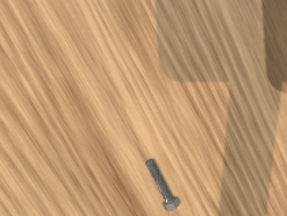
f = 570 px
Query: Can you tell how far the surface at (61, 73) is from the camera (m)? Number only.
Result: 0.183
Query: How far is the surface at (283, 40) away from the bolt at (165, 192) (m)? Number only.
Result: 0.063
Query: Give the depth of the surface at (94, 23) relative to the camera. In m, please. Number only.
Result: 0.176
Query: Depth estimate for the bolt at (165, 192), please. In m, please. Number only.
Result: 0.190
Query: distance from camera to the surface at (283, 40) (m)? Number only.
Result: 0.171
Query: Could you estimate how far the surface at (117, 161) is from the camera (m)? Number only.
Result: 0.192
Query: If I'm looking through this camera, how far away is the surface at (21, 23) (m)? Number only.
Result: 0.179
